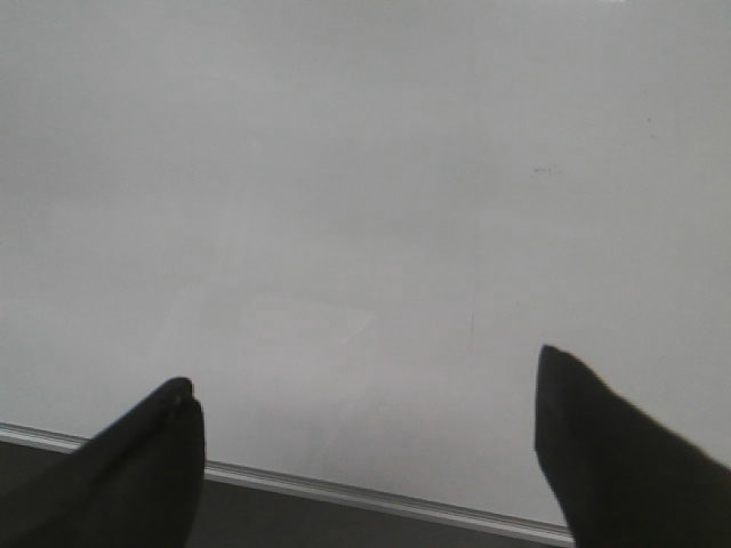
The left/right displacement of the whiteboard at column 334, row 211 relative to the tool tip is 2.0cm left.
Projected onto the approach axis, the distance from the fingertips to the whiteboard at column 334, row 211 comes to 20.9cm.
